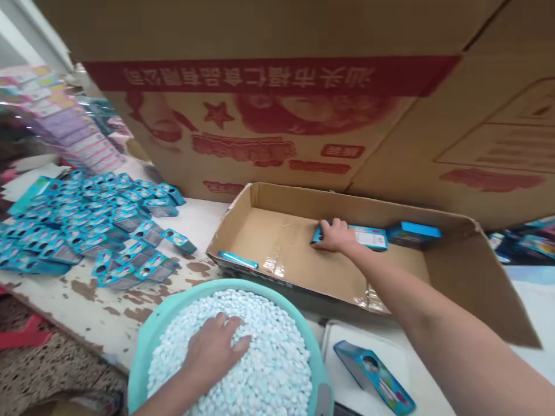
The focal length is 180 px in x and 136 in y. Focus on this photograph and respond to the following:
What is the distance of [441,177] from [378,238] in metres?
0.241

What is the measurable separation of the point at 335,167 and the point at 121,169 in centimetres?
86.9

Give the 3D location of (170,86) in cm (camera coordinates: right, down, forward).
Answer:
(-18.5, -27.9, 28.2)

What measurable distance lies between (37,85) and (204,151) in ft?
1.863

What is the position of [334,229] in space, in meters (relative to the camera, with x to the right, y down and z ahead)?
(0.140, 0.075, 0.517)

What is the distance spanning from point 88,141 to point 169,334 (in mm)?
889

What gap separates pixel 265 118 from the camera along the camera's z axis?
1.095ft

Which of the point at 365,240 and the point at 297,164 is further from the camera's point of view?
the point at 365,240

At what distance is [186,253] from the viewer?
51.1 cm

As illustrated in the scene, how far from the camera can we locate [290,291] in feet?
1.486

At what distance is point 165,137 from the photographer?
38.2 cm

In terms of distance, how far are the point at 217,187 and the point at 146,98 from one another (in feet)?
1.076

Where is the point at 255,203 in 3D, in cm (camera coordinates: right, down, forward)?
(-7.7, -1.9, 61.3)

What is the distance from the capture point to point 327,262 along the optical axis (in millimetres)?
555

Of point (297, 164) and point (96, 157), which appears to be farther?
point (96, 157)

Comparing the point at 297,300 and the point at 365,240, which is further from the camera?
the point at 365,240

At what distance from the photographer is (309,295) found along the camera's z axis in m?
0.456

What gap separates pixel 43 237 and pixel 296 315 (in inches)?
27.73

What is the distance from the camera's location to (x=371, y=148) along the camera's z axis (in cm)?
38.7

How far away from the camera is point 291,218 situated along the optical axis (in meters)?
0.618

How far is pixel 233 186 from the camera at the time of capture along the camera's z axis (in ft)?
1.793
